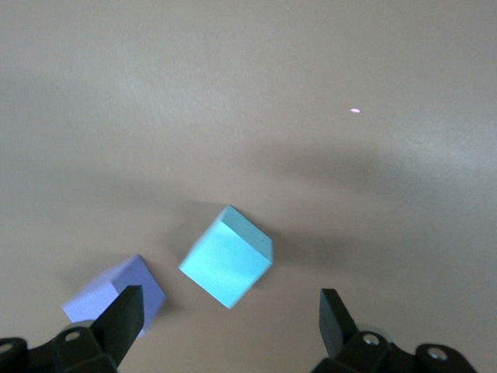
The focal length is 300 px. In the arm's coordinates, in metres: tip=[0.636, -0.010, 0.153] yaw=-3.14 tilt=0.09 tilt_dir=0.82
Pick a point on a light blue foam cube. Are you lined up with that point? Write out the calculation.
Light blue foam cube: at (231, 254)
Spot straight below the gripper: (246, 242)
Offset right in the picture ≈ -0.013 m
Offset up in the picture ≈ -0.011 m
Picture right, in the arm's axes = (cos(yaw), sin(yaw)) = (cos(-3.14), sin(-3.14)) = (-1.000, -0.002)
Picture up, in the arm's axes = (-sin(yaw), cos(yaw)) = (0.002, -1.000)
Move = offset right * picture right + offset up * picture up = -0.013 * (-1.000, -0.002) + (-0.011) * (0.002, -1.000) = (0.013, 0.011) m
Goal = tip + move = (0.636, -0.010) + (0.013, 0.011) = (0.649, 0.001) m
Distance to move = sqrt(0.013^2 + 0.011^2) = 0.017 m
Lined up (within 0.02 m)? 0.017 < 0.02, so yes
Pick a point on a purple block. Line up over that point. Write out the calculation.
Purple block: at (94, 298)
Spot straight below the gripper: (246, 242)
Offset right in the picture ≈ -0.144 m
Offset up in the picture ≈ -0.055 m
Picture right, in the arm's axes = (cos(yaw), sin(yaw)) = (cos(-3.14), sin(-3.14)) = (-1.000, -0.002)
Picture up, in the arm's axes = (-sin(yaw), cos(yaw)) = (0.002, -1.000)
Move = offset right * picture right + offset up * picture up = -0.144 * (-1.000, -0.002) + (-0.055) * (0.002, -1.000) = (0.144, 0.055) m
Goal = tip + move = (0.636, -0.010) + (0.144, 0.055) = (0.780, 0.045) m
Distance to move = sqrt(0.144^2 + 0.055^2) = 0.154 m
Already lined up (within 0.02 m)? 0.154 >= 0.02, so no
